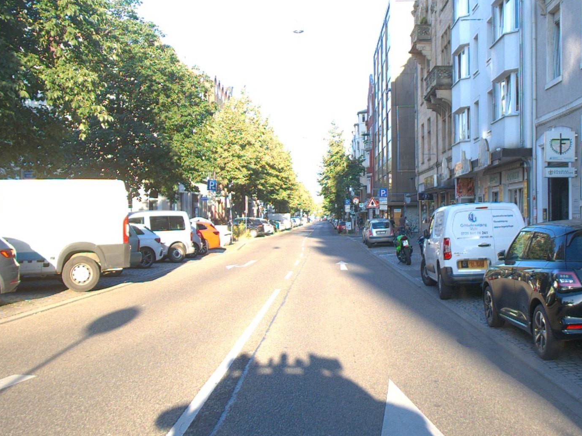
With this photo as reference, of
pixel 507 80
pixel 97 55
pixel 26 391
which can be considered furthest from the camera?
pixel 507 80

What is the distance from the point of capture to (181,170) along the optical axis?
3226 cm

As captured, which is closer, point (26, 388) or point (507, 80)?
point (26, 388)

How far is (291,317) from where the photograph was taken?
447 inches

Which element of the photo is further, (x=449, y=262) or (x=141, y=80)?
(x=141, y=80)

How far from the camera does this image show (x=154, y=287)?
53.3 feet

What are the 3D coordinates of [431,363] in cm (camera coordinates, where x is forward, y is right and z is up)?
(757, 158, -155)

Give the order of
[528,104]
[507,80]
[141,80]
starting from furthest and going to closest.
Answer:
[141,80] → [507,80] → [528,104]

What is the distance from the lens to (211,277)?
19299mm

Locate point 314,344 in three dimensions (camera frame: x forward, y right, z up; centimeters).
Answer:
(874, 31, -154)

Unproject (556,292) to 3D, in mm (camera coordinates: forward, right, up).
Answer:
(7204, 2869, -777)

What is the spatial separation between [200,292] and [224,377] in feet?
26.9

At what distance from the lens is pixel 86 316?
1140cm

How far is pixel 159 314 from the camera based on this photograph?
11.5 metres

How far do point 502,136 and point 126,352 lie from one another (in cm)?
1867

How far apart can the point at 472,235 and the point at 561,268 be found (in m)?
5.80

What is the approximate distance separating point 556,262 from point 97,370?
505 centimetres

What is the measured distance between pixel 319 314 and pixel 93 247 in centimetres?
563

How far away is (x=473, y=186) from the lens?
30704 millimetres

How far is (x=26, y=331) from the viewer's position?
975cm

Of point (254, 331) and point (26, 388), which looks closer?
point (26, 388)

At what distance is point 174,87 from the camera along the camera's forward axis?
31.7 meters

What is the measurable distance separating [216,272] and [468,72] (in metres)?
16.5
